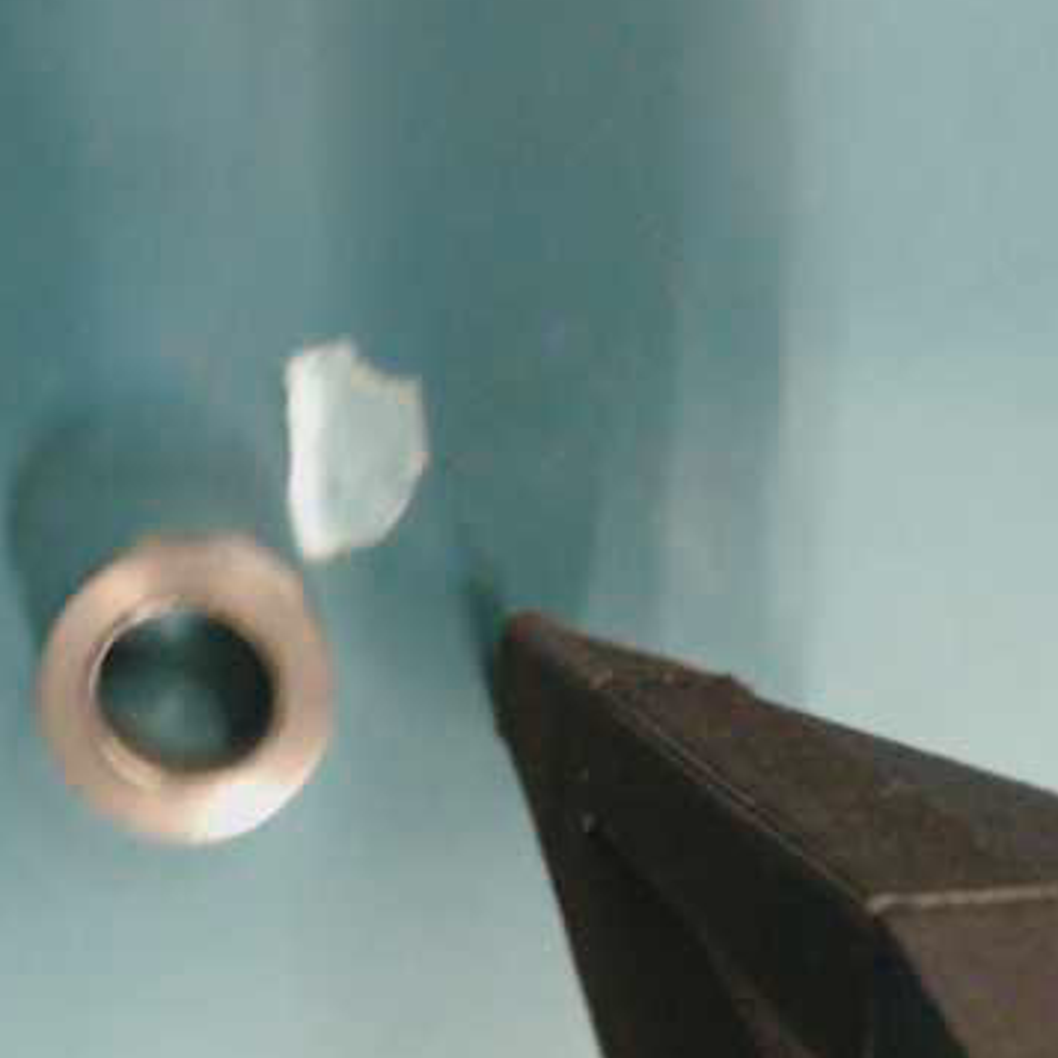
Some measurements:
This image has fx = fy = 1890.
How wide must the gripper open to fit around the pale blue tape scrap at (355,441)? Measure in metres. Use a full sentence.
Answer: Edge to edge, the pale blue tape scrap at (355,441) spans 0.012 m.
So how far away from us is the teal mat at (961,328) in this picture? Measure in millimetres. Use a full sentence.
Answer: The camera sees the teal mat at (961,328) at a depth of 153 mm.
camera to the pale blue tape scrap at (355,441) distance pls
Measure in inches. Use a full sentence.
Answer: In this image, the depth of the pale blue tape scrap at (355,441) is roughly 6.1 in.
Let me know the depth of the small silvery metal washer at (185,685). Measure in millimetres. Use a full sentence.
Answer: The camera sees the small silvery metal washer at (185,685) at a depth of 159 mm.
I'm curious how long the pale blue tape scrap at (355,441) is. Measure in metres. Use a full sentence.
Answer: The estimated length of the pale blue tape scrap at (355,441) is 0.017 m.
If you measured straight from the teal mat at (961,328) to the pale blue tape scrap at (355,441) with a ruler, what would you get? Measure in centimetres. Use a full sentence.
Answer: The vector from the teal mat at (961,328) to the pale blue tape scrap at (355,441) has a length of 5.0 cm.
